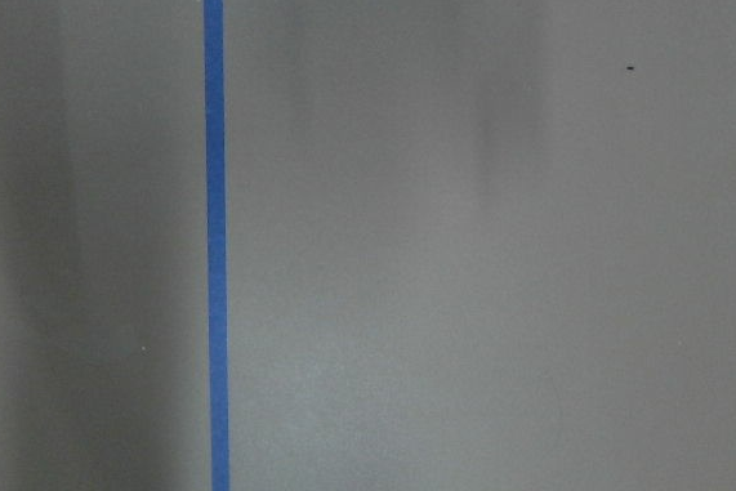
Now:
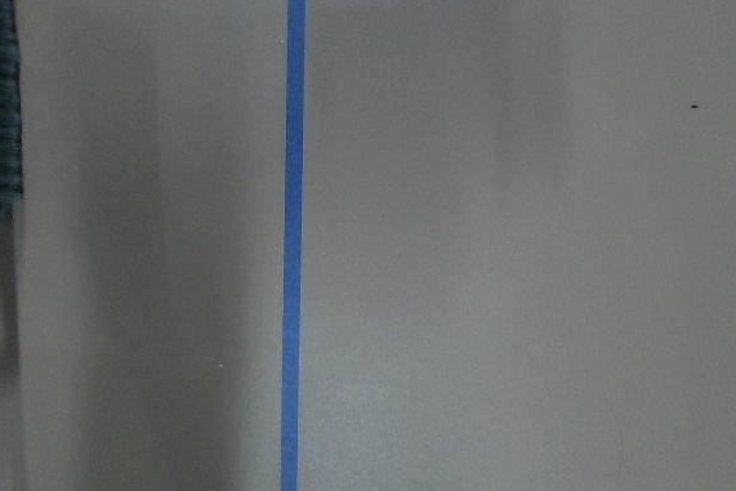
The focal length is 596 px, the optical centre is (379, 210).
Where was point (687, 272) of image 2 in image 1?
[624, 238]
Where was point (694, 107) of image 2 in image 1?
[630, 69]
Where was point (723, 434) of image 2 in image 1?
[660, 400]
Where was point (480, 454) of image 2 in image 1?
[418, 429]
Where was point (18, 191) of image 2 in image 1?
out of view
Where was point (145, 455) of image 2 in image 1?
[65, 445]
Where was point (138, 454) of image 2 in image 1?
[58, 444]
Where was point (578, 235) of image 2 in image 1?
[514, 202]
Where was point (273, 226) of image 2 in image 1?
[195, 199]
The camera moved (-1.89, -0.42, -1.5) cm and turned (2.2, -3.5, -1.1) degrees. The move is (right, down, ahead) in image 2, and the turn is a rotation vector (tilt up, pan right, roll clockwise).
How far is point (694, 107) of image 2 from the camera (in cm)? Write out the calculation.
In image 1: (630, 69)
Lens distortion: small
Without the rotation = (630, 69) rotated by (-2.2, 3.5, 1.1) degrees = (674, 95)
Disparity in x = 674 - 694 = -20 px
Pixels from centre = 674 - 379 = 295 px
Depth = (focal length * move right - pixels from centre * move ahead) / disparity = (596 * (-1.89) - 295 * (-1.5)) / (-20) = (-1126.44 - (-442.5)) / (-20) = -683.94 / (-20) = 34.2 cm
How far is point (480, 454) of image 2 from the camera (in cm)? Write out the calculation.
In image 1: (418, 429)
Lens distortion: small
Without the rotation = (418, 429) rotated by (-2.2, 3.5, 1.1) degrees = (451, 458)
Disparity in x = 451 - 480 = -29 px
Pixels from centre = 451 - 379 = 72 px
Depth = (focal length * move right - pixels from centre * move ahead) / disparity = (596 * (-1.89) - 72 * (-1.5)) / (-29) = (-1126.44 - (-108)) / (-29) = -1018.44 / (-29) = 35.1 cm
